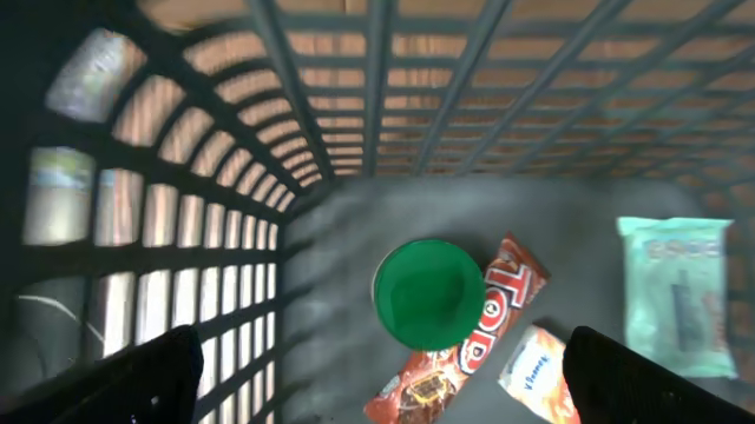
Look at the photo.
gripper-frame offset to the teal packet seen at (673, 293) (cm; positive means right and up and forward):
(+22.2, -11.0, +16.1)
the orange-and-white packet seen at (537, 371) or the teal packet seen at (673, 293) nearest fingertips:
orange-and-white packet
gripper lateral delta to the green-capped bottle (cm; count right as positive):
+2.9
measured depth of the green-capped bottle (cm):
21.9
